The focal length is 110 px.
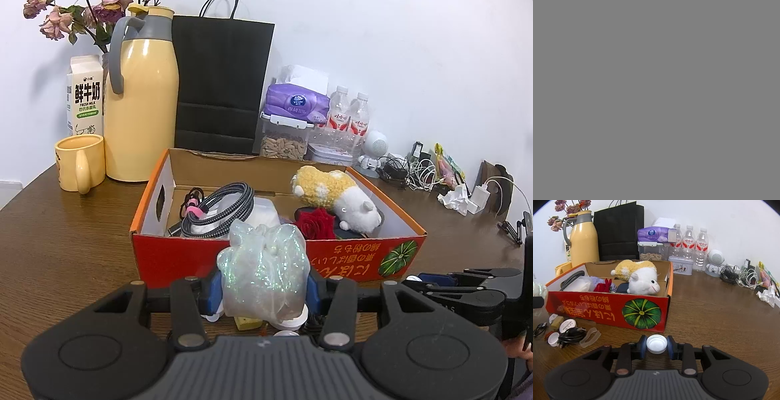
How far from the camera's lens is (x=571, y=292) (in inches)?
6.16

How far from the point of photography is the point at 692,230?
0.42 m

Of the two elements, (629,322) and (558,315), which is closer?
(629,322)

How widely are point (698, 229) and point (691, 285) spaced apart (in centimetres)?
31.8

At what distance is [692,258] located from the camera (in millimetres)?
478

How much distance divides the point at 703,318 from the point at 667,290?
11.0 centimetres

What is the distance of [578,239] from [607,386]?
1.683 feet

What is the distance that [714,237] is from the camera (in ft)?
1.40

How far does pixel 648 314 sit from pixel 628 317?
34 mm

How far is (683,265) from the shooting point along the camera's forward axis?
432mm

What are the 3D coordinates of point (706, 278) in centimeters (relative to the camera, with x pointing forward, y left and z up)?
(44.3, -21.0, 13.8)

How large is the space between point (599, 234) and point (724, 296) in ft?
2.02

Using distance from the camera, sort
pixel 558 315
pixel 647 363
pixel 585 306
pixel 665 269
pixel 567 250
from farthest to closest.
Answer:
1. pixel 567 250
2. pixel 665 269
3. pixel 558 315
4. pixel 585 306
5. pixel 647 363

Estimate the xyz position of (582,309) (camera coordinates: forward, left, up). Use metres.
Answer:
(0.178, 0.137, 0.004)

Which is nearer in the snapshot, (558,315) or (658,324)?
(658,324)

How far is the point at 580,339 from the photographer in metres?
0.15

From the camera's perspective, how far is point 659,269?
343 millimetres

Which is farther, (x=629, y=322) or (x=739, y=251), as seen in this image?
(x=739, y=251)

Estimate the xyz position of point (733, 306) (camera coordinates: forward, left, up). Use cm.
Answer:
(27.7, -22.1, 1.5)

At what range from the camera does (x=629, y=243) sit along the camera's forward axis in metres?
0.43

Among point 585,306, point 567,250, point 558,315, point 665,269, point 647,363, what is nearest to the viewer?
point 647,363

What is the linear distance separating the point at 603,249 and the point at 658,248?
0.947 ft

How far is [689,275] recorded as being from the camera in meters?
0.45
